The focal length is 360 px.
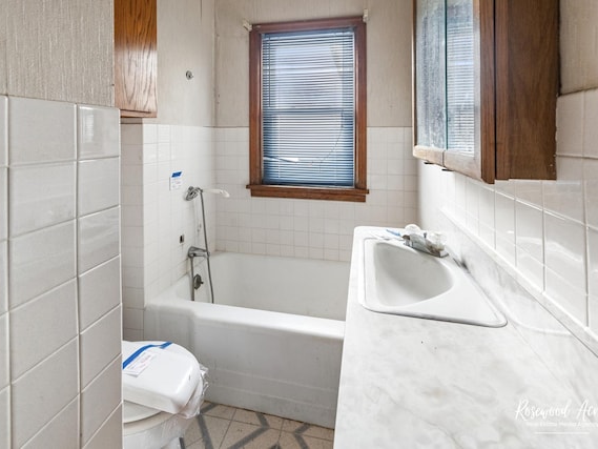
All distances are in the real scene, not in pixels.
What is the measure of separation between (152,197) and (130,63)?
985 millimetres

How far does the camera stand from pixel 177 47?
7.55 feet

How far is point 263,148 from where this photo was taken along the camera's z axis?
290 centimetres

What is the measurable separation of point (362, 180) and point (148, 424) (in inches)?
81.5

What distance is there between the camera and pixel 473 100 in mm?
815

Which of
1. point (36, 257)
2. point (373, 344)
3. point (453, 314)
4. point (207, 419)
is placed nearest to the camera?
point (36, 257)

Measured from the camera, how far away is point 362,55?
2.63m

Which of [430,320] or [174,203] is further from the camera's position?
[174,203]

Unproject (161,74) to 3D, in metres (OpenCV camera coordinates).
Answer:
(-0.81, -0.88, 2.13)

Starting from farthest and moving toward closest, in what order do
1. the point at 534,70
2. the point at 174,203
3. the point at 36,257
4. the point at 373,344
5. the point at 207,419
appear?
1. the point at 174,203
2. the point at 207,419
3. the point at 373,344
4. the point at 534,70
5. the point at 36,257

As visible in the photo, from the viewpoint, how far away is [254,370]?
1.88 meters

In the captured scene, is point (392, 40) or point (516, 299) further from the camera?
point (392, 40)

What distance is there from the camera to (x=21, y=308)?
0.43 m

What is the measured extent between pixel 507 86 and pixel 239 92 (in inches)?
96.2

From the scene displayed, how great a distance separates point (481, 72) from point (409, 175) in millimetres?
1988

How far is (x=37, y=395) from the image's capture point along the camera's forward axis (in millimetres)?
462

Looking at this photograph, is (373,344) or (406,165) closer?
(373,344)

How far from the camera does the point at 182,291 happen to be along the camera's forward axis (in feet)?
7.79

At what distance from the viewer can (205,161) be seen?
2.77m

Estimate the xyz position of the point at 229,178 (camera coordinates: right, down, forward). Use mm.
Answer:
(-560, -372, 2922)

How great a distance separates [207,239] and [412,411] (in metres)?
2.42

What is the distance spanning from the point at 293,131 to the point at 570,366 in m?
2.43

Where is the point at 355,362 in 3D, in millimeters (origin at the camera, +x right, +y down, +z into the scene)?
(122, 296, 782)
